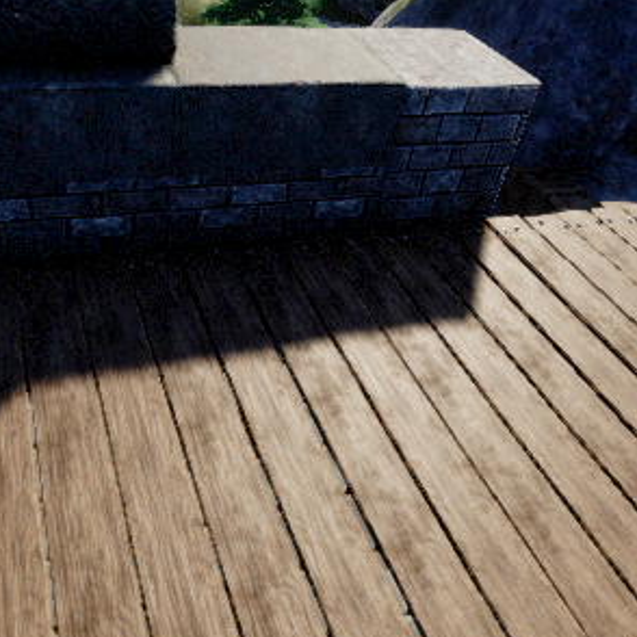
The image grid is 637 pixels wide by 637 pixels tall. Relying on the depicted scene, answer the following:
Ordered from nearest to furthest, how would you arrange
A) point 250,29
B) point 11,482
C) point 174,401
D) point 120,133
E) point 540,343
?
point 11,482 → point 174,401 → point 120,133 → point 540,343 → point 250,29

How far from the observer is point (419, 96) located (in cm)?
419

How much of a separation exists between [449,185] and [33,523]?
3.36m

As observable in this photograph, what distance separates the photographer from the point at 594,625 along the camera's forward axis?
9.09 feet

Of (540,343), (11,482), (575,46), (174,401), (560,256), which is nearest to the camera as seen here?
(11,482)

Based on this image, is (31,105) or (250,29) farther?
(250,29)

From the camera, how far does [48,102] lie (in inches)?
132

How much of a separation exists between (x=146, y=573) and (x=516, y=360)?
232 cm

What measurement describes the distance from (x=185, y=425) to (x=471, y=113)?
105 inches

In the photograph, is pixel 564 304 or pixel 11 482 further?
pixel 564 304

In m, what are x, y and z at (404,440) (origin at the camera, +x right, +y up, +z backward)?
(0.39, -0.58, -3.32)

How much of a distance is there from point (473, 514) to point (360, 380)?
87cm

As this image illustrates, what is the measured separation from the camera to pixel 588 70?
1486 centimetres

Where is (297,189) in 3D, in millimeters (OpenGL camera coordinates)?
(-145, 793, -4283)

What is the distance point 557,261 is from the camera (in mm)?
4816

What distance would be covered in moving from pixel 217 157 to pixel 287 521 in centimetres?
209

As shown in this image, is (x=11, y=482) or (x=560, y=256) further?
(x=560, y=256)

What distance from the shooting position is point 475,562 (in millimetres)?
2883

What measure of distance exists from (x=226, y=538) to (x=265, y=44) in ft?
9.68

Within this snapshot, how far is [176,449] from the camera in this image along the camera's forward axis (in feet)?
9.94

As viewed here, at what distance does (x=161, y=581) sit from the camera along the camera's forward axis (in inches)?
100

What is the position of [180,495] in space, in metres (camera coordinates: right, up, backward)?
(-0.59, -0.74, -2.85)

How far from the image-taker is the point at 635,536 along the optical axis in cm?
314
